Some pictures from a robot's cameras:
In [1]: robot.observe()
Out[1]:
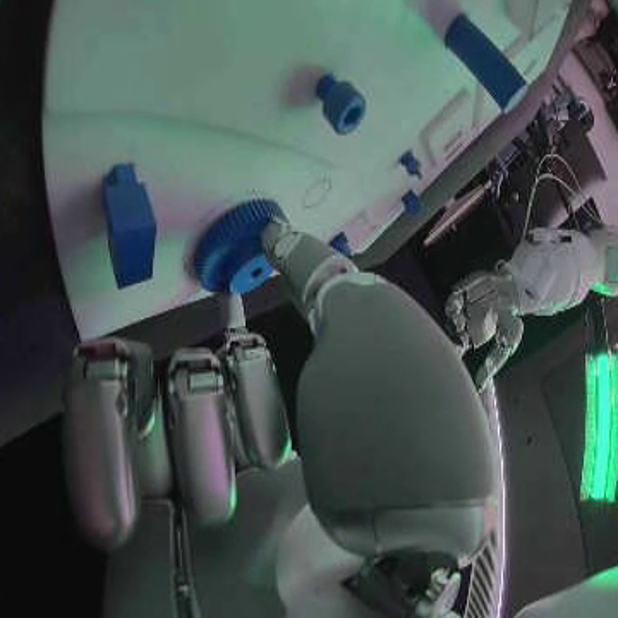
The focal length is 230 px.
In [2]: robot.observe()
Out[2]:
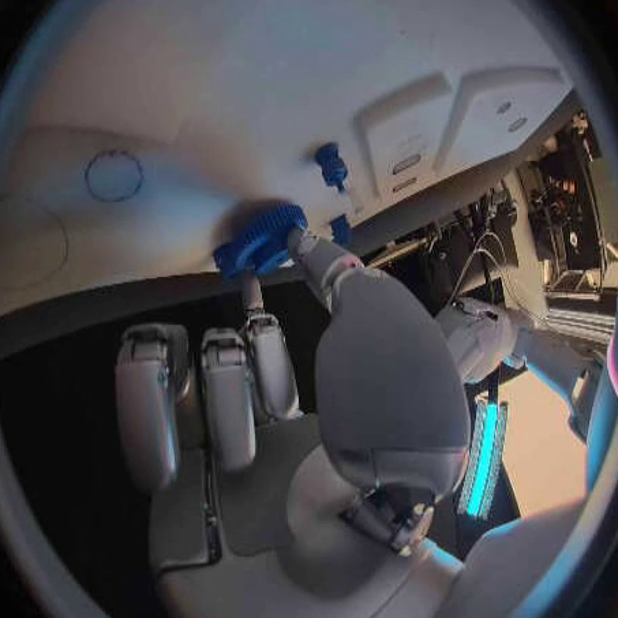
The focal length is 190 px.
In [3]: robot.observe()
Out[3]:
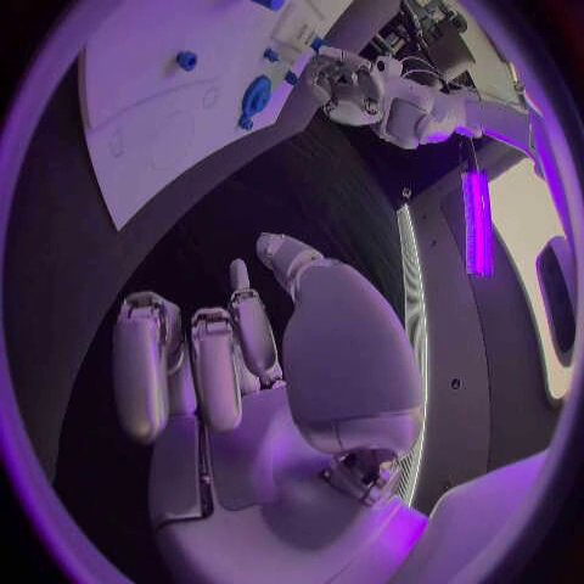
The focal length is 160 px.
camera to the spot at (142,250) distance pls It's about 195 millimetres away.
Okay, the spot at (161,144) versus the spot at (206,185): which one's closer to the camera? Looks like the spot at (161,144).
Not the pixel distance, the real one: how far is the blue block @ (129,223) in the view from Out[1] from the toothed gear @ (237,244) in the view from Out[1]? It comes to 69 millimetres.
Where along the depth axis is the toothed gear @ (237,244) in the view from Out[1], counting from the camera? About 116 millimetres from the camera.
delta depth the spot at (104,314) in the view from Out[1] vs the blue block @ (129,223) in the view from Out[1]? 47 millimetres farther.
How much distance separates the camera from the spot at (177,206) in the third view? Maybe 229 millimetres.
